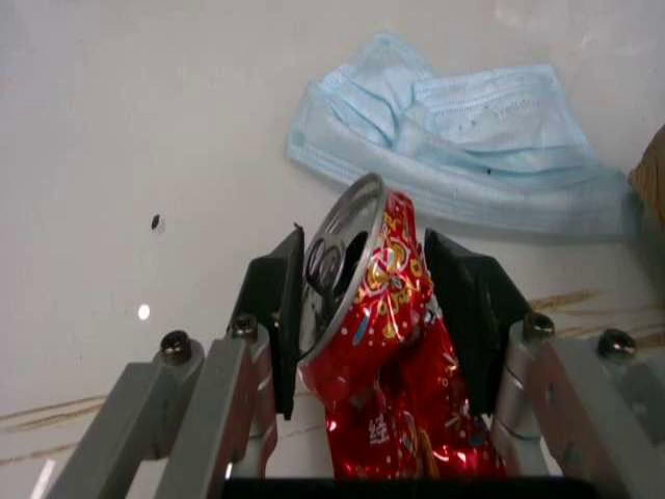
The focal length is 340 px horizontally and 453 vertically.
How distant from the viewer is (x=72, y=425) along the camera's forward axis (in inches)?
4.86

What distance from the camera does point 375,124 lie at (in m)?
0.174

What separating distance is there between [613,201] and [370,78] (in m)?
0.126

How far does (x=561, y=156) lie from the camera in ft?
0.542

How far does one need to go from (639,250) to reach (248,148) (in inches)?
7.21

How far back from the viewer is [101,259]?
0.493 feet

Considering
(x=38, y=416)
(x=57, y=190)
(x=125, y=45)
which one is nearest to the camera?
(x=38, y=416)

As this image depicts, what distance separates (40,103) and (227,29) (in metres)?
0.112

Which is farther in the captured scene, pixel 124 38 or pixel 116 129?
pixel 124 38

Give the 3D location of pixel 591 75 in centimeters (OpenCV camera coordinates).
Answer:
(14.6, -7.4, 18.7)

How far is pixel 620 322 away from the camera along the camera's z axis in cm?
13.3

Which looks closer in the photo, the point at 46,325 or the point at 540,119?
the point at 46,325

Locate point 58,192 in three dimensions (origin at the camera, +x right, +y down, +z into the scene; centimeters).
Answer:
(-13.6, -2.2, 16.6)

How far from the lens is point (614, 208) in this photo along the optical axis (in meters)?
0.152

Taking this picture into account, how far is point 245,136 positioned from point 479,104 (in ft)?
0.412

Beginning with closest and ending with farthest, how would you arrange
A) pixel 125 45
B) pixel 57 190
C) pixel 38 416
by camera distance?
1. pixel 38 416
2. pixel 57 190
3. pixel 125 45

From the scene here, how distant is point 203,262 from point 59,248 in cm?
6.9

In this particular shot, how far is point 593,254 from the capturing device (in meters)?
0.145

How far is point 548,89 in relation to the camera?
0.183 m

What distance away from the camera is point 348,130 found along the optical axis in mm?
165

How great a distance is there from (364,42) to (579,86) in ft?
0.399

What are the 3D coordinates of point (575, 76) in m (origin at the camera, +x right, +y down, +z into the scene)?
(0.137, -0.074, 0.187)
